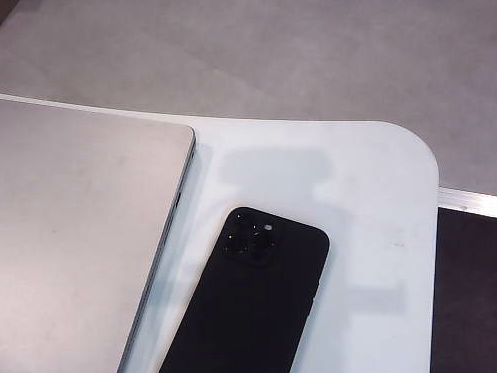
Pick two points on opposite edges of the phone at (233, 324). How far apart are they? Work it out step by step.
Actual size: about 7.9 cm
Opposite edges: (187, 309), (297, 346)
Size in pixels = sqrt((297 - 187)^2 + (346 - 309)^2) = 116 px
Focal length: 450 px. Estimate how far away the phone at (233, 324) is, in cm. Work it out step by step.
Depth = focal length * actual size / size in pixels = 450 * 7.9 / 116 = 30.6 cm
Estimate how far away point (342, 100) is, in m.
1.274
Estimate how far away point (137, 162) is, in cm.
37.0
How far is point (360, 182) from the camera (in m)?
0.366
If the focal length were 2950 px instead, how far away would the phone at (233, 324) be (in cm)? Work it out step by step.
Depth = focal length * actual size / size in pixels = 2950 * 7.9 / 116 = 200.9 cm
